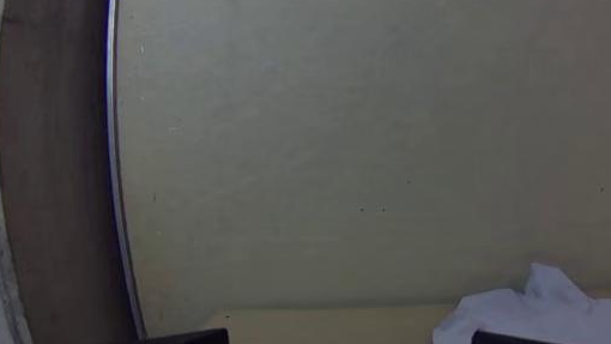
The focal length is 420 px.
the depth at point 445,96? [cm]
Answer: 54 cm
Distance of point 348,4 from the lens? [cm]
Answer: 56 cm
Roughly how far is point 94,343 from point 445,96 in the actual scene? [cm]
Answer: 64 cm
